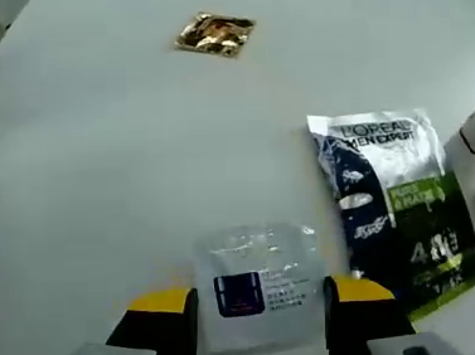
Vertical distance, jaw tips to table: 2.6 centimetres
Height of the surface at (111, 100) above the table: 0.0 centimetres
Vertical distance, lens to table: 15.9 centimetres
